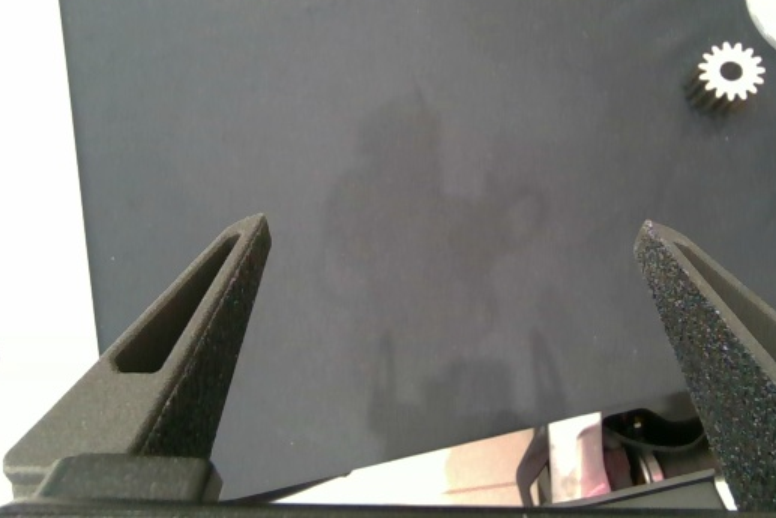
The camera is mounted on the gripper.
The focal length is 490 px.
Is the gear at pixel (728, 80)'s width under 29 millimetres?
no
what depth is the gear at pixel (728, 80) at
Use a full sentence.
The depth of the gear at pixel (728, 80) is 32.6 centimetres.
